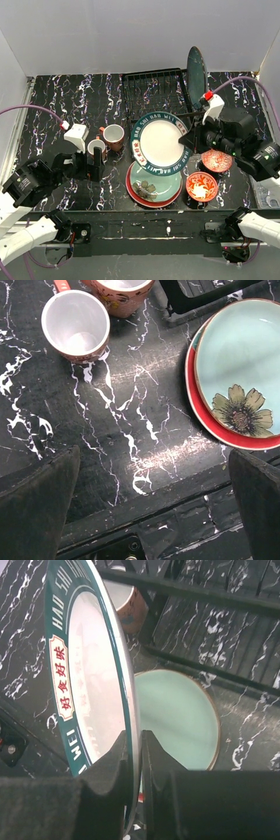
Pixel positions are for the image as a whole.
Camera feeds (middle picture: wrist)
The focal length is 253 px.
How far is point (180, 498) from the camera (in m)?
0.375
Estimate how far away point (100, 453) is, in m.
0.350
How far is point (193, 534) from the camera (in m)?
0.378
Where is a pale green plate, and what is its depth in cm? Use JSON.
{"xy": [259, 361], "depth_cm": 37.3}
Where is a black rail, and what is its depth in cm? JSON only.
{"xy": [118, 549], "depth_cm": 35.3}
